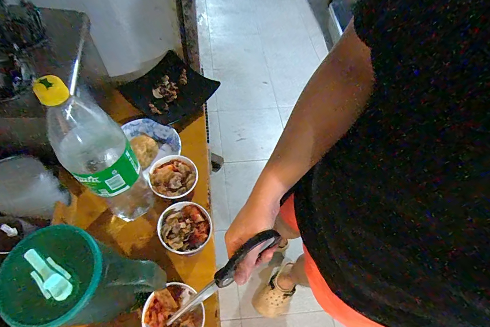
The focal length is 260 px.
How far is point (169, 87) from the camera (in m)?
0.714
